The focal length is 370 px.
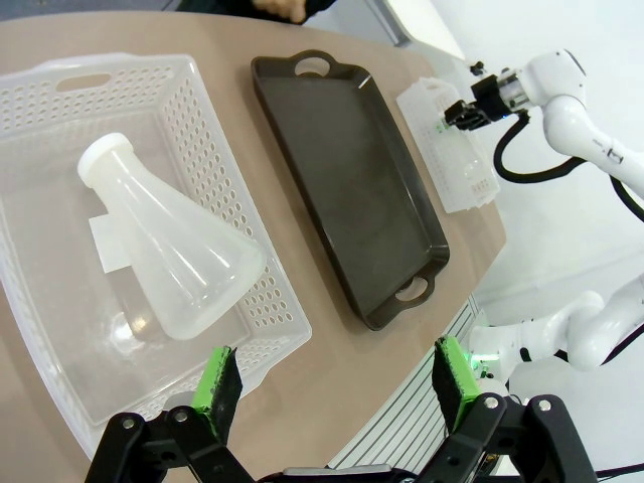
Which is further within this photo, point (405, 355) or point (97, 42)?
point (405, 355)

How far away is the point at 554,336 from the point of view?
80.4 centimetres

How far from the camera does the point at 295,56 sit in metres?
0.479

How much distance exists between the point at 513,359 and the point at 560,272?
3.260 feet

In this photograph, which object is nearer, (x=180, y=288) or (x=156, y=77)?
(x=180, y=288)

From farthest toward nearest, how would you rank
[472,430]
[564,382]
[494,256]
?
[564,382], [494,256], [472,430]

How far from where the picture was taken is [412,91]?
0.679 meters

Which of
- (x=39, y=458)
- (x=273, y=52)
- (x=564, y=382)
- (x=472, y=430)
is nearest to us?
(x=472, y=430)

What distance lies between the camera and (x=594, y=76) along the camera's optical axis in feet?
3.772

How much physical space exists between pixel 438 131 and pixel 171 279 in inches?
23.64

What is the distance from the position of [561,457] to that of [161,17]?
0.531 m

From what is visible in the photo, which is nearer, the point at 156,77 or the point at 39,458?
the point at 39,458

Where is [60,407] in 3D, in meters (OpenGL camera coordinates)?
(-0.158, -0.097, -0.165)

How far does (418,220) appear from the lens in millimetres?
634

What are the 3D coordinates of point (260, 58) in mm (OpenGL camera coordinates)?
(-82, 249, -434)

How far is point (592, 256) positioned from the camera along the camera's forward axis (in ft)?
4.757

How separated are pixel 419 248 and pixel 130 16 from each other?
566mm

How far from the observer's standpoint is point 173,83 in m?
0.314

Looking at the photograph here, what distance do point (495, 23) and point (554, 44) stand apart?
0.295 m

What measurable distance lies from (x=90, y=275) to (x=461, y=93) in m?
1.725

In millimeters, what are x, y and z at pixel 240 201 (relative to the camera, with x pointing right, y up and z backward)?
(-70, 39, -311)

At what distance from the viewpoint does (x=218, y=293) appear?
0.851 ft

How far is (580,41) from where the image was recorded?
3.675 feet
